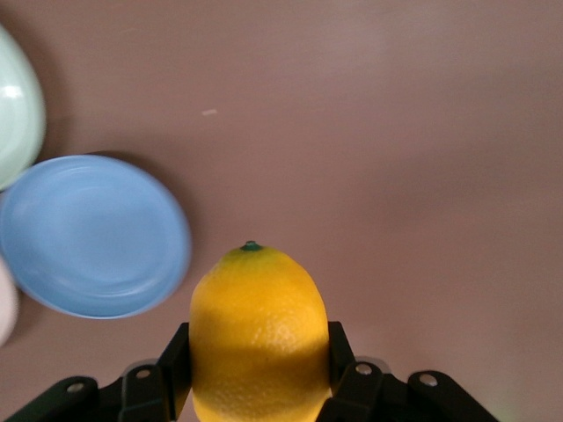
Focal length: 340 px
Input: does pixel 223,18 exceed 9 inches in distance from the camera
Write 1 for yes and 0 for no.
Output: 1
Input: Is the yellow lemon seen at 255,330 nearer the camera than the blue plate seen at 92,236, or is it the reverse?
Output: The yellow lemon.
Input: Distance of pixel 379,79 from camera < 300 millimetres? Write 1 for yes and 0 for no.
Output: 0
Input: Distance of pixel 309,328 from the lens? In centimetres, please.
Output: ~13.0 centimetres.
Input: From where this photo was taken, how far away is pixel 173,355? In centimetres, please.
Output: ~12.6 centimetres.
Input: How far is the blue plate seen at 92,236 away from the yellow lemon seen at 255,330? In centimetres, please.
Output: ~32.7 centimetres.
